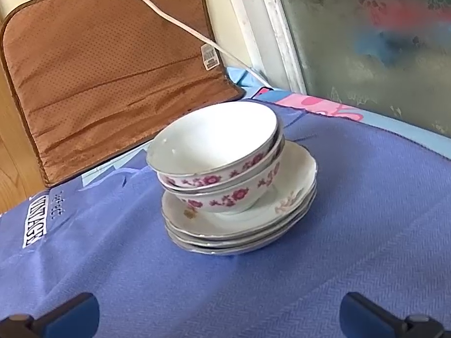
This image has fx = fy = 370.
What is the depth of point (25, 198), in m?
0.583
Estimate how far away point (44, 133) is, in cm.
57.9
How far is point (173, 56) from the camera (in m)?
0.622
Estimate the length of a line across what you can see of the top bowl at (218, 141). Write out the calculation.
Real span ~ 8.5 cm
Edge pixels: (152, 168), (277, 119)
Span in the image = sqrt((277 - 152)**2 + (168 - 119)**2) = 134 px
